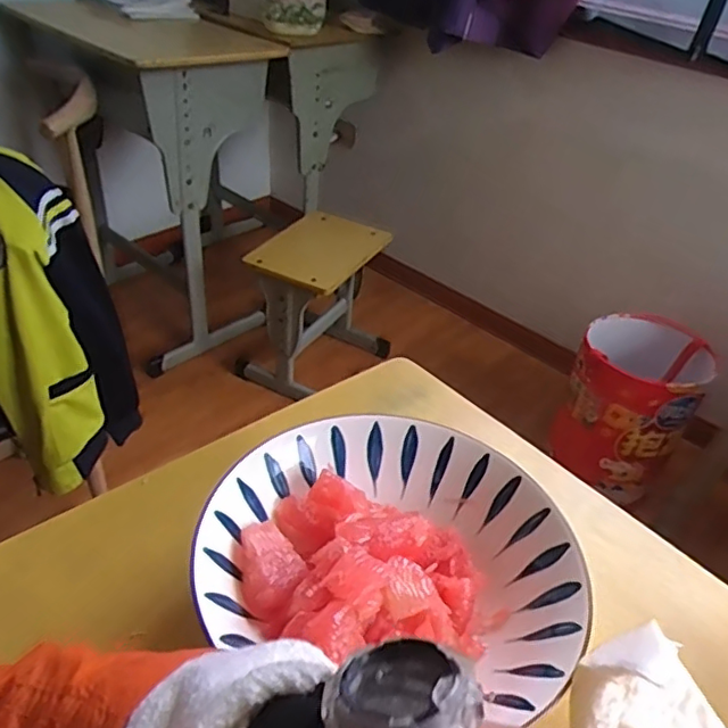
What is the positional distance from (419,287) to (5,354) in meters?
1.16

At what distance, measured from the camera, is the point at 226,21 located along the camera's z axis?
155.1cm

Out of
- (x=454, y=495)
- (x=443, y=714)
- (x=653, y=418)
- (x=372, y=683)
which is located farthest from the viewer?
(x=653, y=418)

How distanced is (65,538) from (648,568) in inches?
14.78

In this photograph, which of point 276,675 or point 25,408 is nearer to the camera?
point 276,675

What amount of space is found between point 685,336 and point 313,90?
3.333ft

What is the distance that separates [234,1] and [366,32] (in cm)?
32.5

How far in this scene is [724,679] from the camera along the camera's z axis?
0.37m

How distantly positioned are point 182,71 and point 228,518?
3.732 feet

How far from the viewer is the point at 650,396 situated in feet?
4.01

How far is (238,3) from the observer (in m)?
1.54

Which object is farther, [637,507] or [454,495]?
[637,507]

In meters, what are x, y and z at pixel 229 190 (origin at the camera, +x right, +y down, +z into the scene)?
(-0.440, -0.567, 2.080)

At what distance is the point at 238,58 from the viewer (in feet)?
4.29

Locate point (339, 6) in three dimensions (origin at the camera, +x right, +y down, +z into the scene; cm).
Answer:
(-6.4, -94.3, 167.9)

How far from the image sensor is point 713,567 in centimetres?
146.1

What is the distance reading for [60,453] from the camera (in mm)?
962

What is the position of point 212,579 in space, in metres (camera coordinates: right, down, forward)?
(-0.077, 0.110, 0.325)

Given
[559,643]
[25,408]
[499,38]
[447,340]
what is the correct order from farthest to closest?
[447,340] > [499,38] > [25,408] > [559,643]

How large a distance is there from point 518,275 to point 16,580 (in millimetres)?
1680

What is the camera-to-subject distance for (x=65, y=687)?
21.8cm

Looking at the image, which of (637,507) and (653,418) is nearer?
(653,418)

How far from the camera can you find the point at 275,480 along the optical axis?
1.286ft
